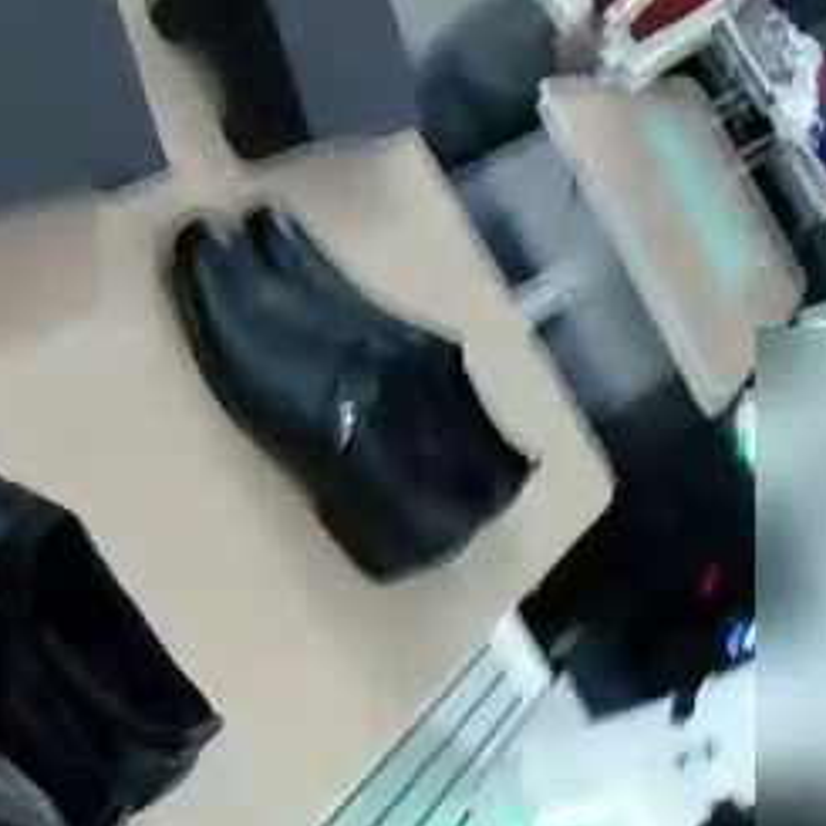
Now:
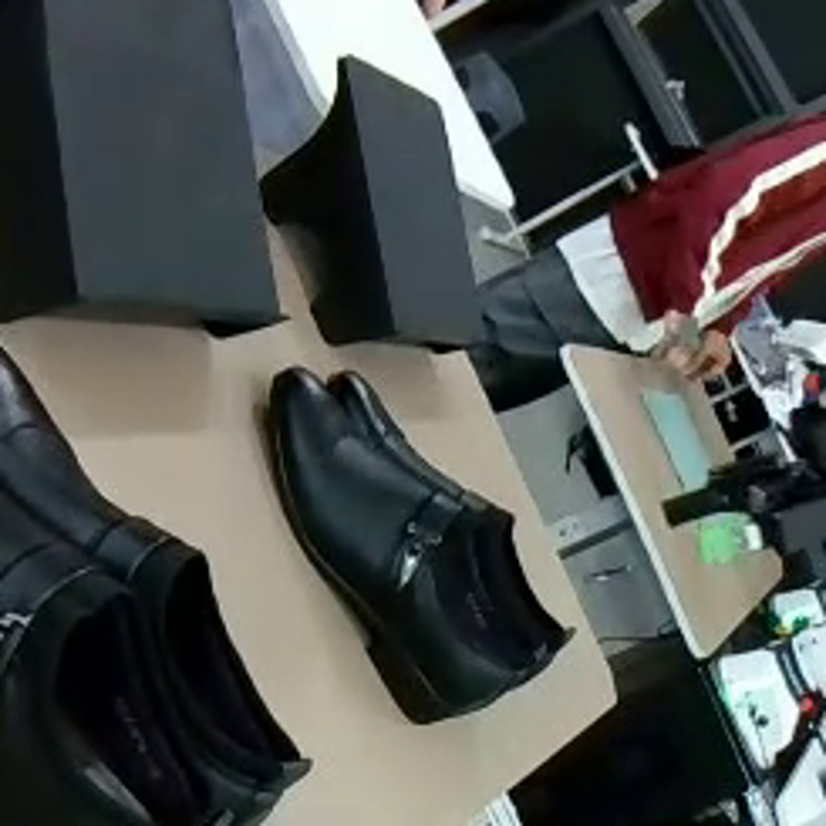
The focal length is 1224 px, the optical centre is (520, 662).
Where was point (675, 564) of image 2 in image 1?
[679, 308]
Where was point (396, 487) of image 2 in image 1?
[326, 332]
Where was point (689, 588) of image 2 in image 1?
[696, 333]
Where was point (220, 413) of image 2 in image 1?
[116, 279]
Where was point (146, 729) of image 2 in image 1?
[35, 721]
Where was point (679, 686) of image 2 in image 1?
[696, 437]
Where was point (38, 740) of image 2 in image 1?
out of view
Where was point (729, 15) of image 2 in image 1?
out of view
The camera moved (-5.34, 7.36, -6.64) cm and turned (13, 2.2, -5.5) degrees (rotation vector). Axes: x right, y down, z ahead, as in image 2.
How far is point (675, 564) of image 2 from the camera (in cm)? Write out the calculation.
Same point in image 1: (679, 308)
Lens distortion: too large to triangulate
Depth ≈ 210.3 cm
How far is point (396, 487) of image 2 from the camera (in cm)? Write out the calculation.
Same point in image 1: (326, 332)
Lens distortion: too large to triangulate
Depth ≈ 82.6 cm
